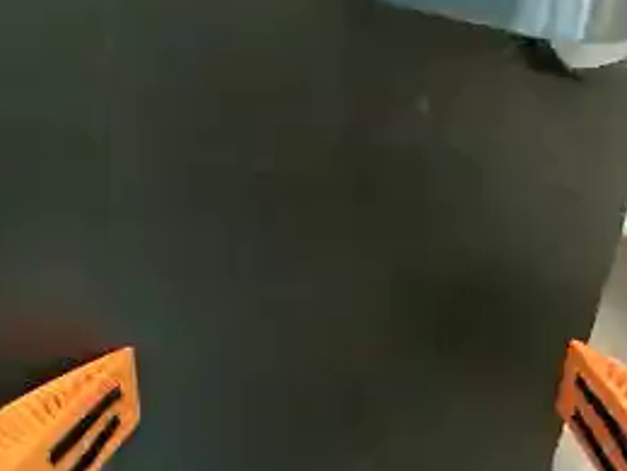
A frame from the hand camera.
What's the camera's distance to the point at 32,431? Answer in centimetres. 14.0 centimetres.
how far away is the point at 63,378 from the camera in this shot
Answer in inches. 6.2 inches.
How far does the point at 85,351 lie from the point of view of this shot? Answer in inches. 6.7 inches.
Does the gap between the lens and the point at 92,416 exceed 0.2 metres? No.
